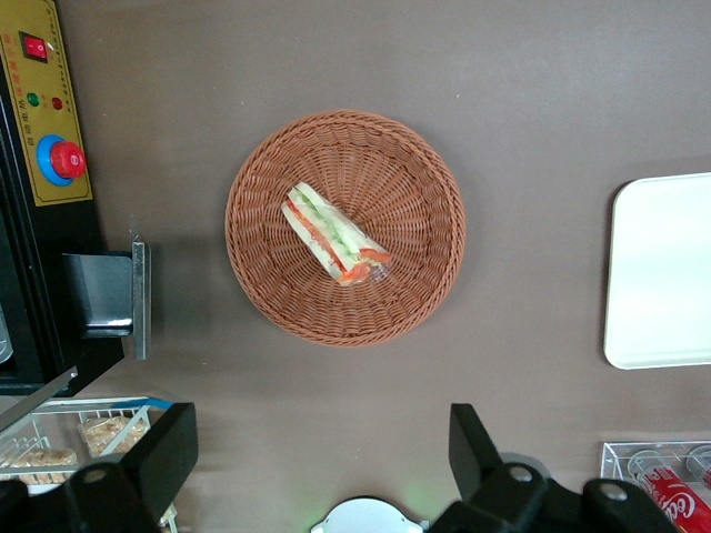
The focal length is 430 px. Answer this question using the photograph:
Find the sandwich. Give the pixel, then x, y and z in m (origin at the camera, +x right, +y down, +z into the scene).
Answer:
(332, 235), at (-0.029, -0.040, 0.480)

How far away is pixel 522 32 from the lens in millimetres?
499

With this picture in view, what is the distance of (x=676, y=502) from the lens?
0.598 m

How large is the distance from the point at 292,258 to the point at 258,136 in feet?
0.536

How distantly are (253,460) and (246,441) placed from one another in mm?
37

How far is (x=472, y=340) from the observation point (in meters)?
0.615

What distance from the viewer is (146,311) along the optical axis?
1.782ft

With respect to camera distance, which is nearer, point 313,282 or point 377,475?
point 313,282

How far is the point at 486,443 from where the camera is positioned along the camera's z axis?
0.395 feet

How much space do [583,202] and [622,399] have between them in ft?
0.994

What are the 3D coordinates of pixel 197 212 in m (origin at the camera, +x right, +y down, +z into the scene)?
(-0.219, -0.081, 0.584)

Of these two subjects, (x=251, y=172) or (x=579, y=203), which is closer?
(x=251, y=172)

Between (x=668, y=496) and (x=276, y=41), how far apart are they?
2.640 ft

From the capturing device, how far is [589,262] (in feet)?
1.878

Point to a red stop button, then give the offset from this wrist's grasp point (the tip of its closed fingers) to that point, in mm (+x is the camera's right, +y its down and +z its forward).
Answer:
(61, 159), offset (-327, -182, 325)

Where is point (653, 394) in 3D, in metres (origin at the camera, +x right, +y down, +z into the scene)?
(0.430, 0.178, 0.623)

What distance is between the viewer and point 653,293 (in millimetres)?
577

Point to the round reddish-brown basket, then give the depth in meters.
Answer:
(413,178), 0.540 meters

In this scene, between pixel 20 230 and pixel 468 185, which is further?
pixel 468 185

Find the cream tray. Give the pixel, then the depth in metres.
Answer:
(662, 271), 0.568 metres

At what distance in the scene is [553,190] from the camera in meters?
0.549
